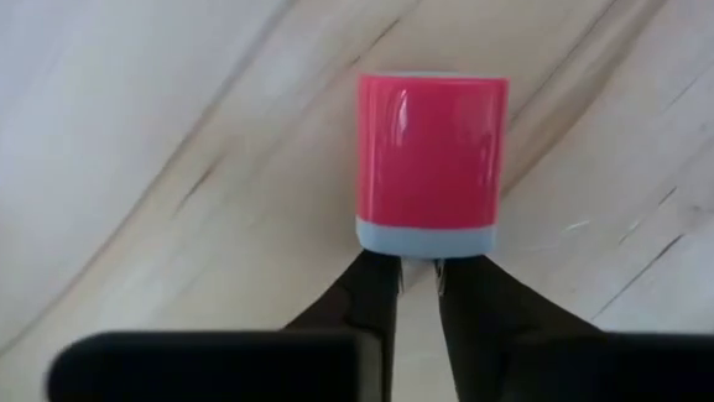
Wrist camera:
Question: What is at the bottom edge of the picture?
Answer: It is a black gripper with two fingers.

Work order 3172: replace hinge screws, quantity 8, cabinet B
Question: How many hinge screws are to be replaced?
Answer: The work order calls for 8 hinge screws.

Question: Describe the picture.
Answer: A black gripper's two fingers are at a small, glossy pinkish-red object with a pale band along its lower edge, above a light wooden surface.

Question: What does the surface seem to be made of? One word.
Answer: Wood

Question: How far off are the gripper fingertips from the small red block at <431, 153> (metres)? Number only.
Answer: 0.038

